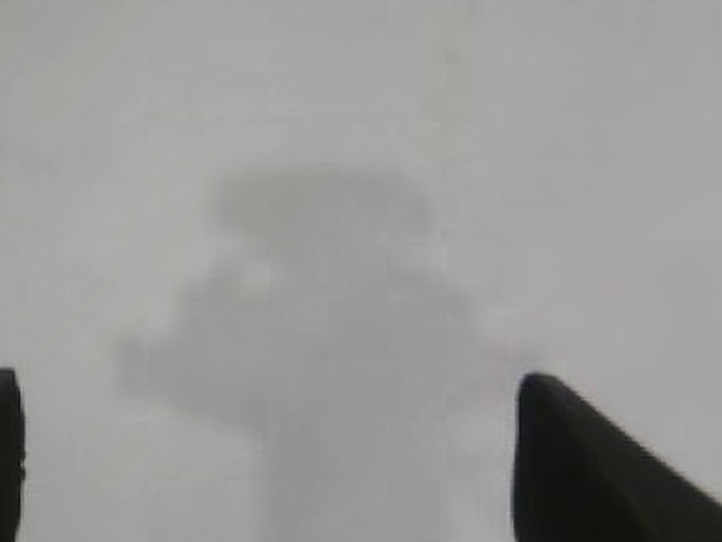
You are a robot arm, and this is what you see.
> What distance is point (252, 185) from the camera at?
388 millimetres
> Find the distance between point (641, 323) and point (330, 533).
152 millimetres
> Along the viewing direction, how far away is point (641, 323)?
404 millimetres
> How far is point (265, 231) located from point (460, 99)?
97 millimetres
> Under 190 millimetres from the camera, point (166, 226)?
no
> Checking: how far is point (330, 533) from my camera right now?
398 millimetres
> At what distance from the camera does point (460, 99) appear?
395 millimetres
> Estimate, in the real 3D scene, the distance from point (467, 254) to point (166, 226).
124 millimetres
